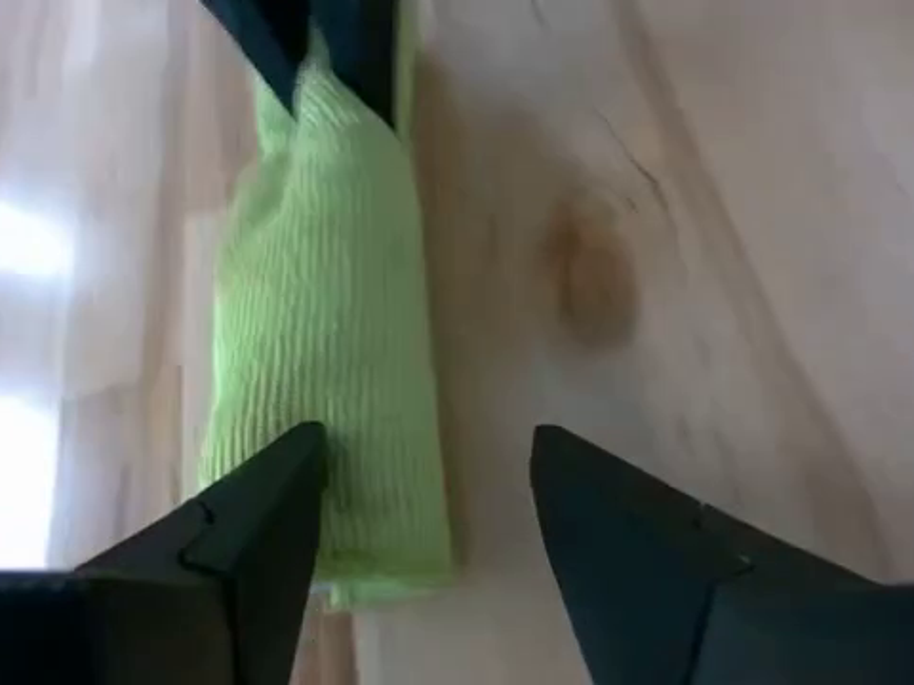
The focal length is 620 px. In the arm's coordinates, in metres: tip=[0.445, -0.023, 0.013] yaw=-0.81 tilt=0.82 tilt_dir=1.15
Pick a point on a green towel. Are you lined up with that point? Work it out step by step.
Green towel: pixel (322, 313)
Where the gripper would land if lowered vertically: (455, 466)
Error right in the image: about -0.020 m
Error up in the image: about 0.027 m
Image right, in the arm's axes = (cos(yaw), sin(yaw)) = (cos(-0.81), sin(-0.81)) = (0.689, -0.724)
Image up, in the arm's axes = (-sin(yaw), cos(yaw)) = (0.724, 0.689)
Move = error right * image right + error up * image up = -0.020 * (0.689, -0.724) + 0.027 * (0.724, 0.689) = (0.006, 0.033) m
Target = tip + move = (0.445, -0.023) + (0.006, 0.033) = (0.451, 0.010) m
Length of the move = sqrt(0.006^2 + 0.033^2) = 0.034 m
Lined up (within 0.02 m)? 0.034 >= 0.02, so no
